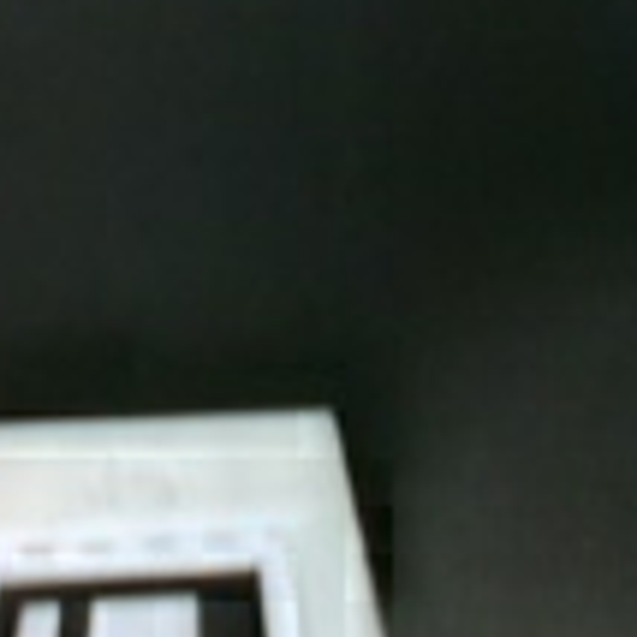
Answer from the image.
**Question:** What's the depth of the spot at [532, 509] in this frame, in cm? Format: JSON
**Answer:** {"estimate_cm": 9.9}

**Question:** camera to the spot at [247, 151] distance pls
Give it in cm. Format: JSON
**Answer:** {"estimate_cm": 8.9}

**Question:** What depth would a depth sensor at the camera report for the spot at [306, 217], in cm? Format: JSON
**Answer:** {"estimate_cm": 9.1}

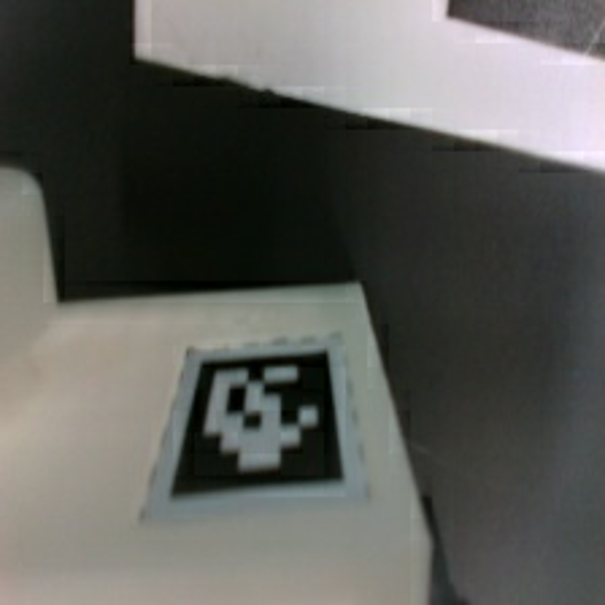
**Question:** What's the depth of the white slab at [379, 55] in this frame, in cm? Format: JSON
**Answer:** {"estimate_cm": 7.6}

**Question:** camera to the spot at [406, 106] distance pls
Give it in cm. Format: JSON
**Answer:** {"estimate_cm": 7.8}

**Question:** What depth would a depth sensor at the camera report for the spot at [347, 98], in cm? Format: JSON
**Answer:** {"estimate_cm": 7.7}

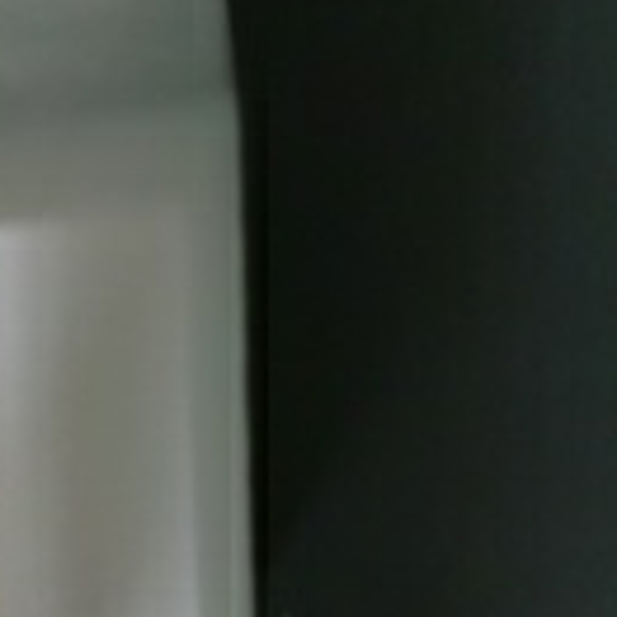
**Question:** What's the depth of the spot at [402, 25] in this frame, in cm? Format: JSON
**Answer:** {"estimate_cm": 17.5}

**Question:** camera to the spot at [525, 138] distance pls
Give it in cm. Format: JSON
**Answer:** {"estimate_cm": 18.3}

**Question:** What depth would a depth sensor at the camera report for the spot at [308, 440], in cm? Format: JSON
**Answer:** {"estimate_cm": 18.8}

